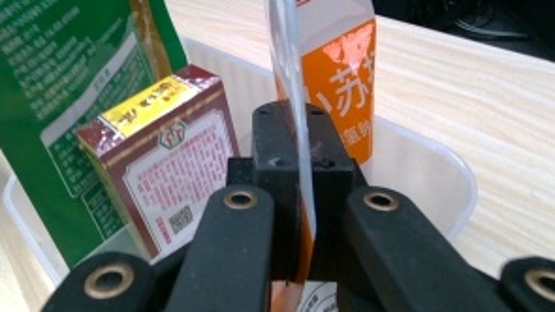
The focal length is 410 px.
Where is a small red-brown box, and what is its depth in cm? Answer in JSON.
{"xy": [160, 160], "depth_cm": 16.0}
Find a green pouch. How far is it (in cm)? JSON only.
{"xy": [25, 0], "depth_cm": 13.7}
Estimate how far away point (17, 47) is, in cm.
13.3
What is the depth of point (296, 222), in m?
0.076
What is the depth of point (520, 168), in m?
0.267
